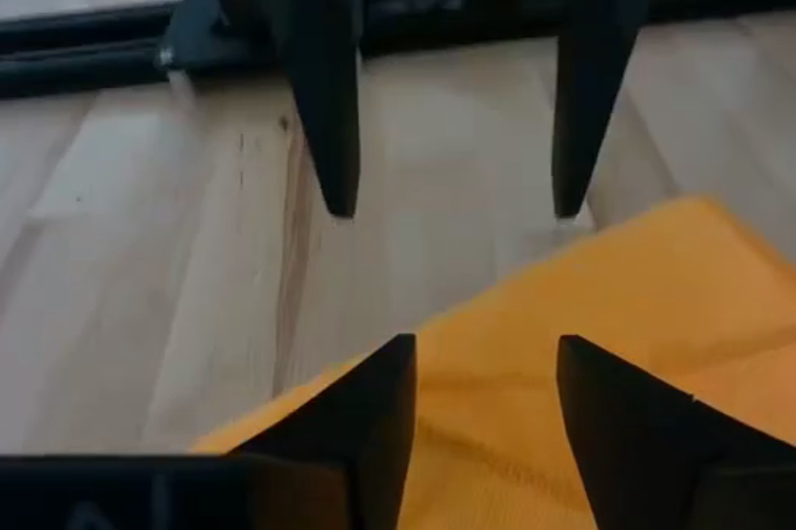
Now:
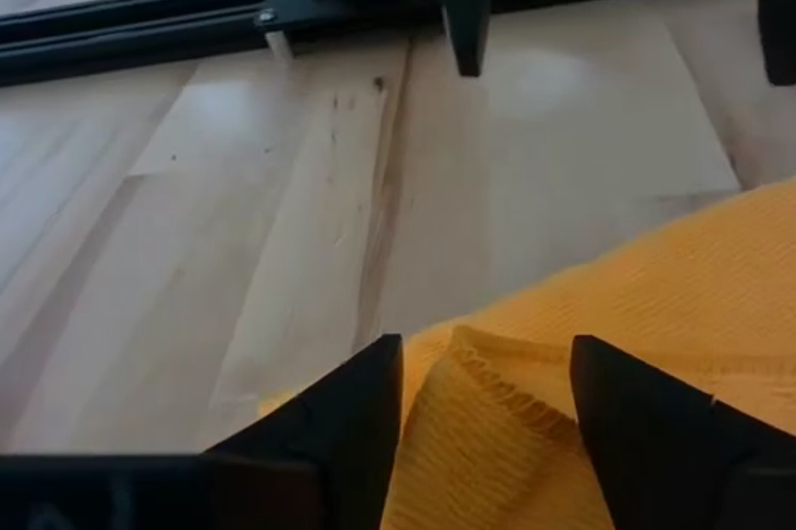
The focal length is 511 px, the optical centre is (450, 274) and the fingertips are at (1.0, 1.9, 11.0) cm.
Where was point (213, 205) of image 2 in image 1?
[125, 248]
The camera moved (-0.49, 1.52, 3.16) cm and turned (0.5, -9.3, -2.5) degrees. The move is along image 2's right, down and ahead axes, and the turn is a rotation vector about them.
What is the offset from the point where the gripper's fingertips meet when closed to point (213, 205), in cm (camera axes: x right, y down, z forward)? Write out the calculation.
Same point in image 1: (125, 248)
Lens distortion: small
With the camera's turn undone = (125, 248) rotated by (-0.5, 9.3, 2.5) degrees = (233, 243)
Shift in y = 243 - 205 = 38 px
Pixels from centre = 243 - 274 = -31 px
Depth = (focal length · move down - pixels from centre · move ahead) / shift = (511 · 1.52 - (-31) · 3.16) / 38 = (776.72 - (-97.96)) / 38 = 874.68 / 38 = 23.0 cm
Right of the camera ≈ -10.8 cm
Down from the camera ≈ -3.2 cm
From the fingertips = (right, down, depth) - fingertips = (-10.8, -3.2, 23.0) - (1.0, 1.9, 11.0) = (-11.8, -5.1, 12.0) cm
Between the fingers? no
